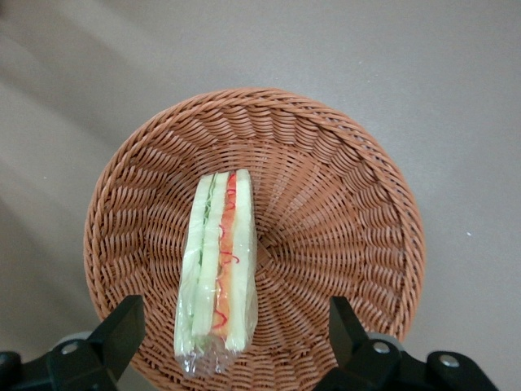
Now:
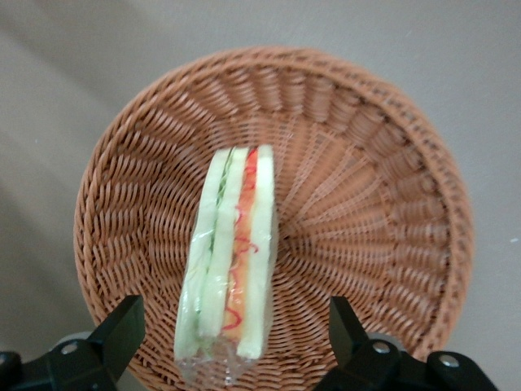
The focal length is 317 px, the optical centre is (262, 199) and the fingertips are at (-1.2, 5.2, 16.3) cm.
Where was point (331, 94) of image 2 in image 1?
[294, 122]
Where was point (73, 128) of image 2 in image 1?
[76, 165]
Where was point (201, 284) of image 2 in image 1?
[193, 293]
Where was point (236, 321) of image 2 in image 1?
[223, 321]
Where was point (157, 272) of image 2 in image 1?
[159, 285]
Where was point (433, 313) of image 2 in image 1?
[397, 303]
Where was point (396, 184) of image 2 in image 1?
[359, 194]
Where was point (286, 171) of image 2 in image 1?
[264, 189]
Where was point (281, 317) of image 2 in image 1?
[270, 317]
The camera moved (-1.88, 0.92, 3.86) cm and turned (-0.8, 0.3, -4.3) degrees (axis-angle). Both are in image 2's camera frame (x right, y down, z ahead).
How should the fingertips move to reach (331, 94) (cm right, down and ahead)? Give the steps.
Match in image 1: (294, 122)
Lens distortion: small
Without the rotation = (294, 122) rotated by (0.8, -0.3, 4.3) degrees = (298, 120)
Shift in x = 298 - 331 = -33 px
Pixels from centre = 298 - 262 = 36 px
Depth = (focal length * move right - pixels from centre * move ahead) / shift = (317 * (-1.88) - 36 * 3.86) / (-33) = (-595.96 - 138.96) / (-33) = -734.92 / (-33) = 22.3 cm
Right of the camera = (x - centre x) * depth / focal length = (331 - 262) * 22.3 / 317 = 4.9 cm
Down from the camera = (y - centre y) * depth / focal length = (94 - 199) * 22.3 / 317 = -7.4 cm
Offset = (right, down, depth) - fingertips = (4.9, -7.4, 22.3) - (-1.2, 5.2, 16.3) = (6.1, -12.6, 6.0) cm
Is that point where the fingertips would close? no
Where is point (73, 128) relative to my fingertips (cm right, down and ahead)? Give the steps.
Match in image 1: (76, 165)
Lens distortion: small
Without the rotation = (76, 165) rotated by (0.8, -0.3, 4.3) degrees = (77, 146)
Shift in y = 146 - 128 = 18 px
Pixels from centre = 146 - 199 = -53 px
Depth = (focal length * move down - pixels from centre * move ahead) / shift = (317 * 0.92 - (-53) * 3.86) / 18 = (291.64 - (-204.58)) / 18 = 496.22 / 18 = 27.6 cm
Right of the camera: about -16.6 cm
Down from the camera: about -6.3 cm
Offset = (right, down, depth) - fingertips = (-16.6, -6.3, 27.6) - (-1.2, 5.2, 16.3) = (-15.4, -11.5, 11.3) cm
Is that point where the fingertips would close? no
